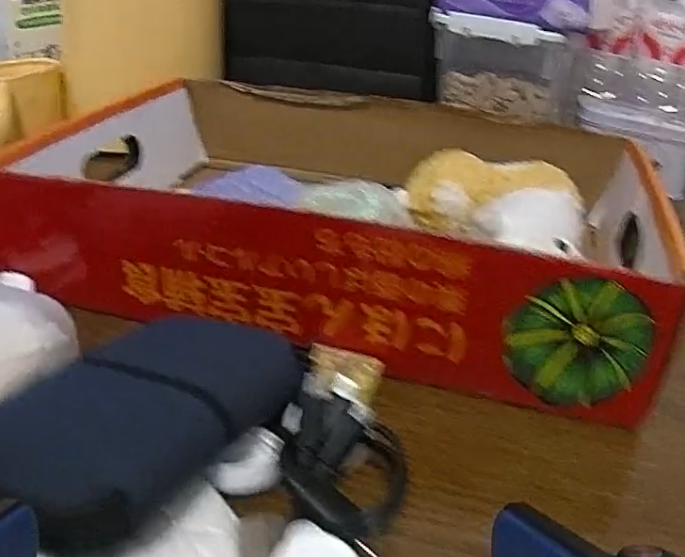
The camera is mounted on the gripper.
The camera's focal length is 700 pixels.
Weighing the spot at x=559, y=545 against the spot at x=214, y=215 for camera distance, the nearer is the spot at x=559, y=545.
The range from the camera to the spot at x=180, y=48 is 0.539 meters.
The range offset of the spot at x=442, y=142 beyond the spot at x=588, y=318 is 0.215 meters.
